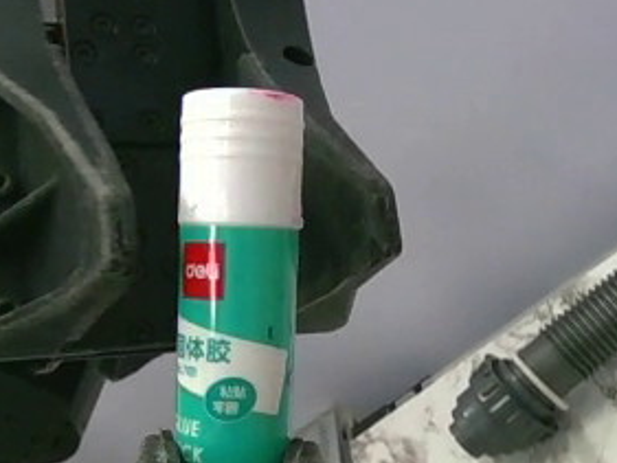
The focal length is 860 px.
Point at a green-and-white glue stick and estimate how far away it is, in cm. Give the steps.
Pixel: (240, 132)
Edges: (179, 342), (293, 344)
Span in pixels = sqrt((293 - 179)^2 + (344 - 342)^2) = 114 px
Physical span: about 1.8 cm
Depth = focal length * physical span / span in pixels = 860 * 1.8 / 114 = 13.6 cm
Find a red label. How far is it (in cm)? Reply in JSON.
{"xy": [205, 262], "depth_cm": 13.6}
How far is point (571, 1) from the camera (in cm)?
59.4
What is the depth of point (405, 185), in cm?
67.2
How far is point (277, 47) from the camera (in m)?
0.200
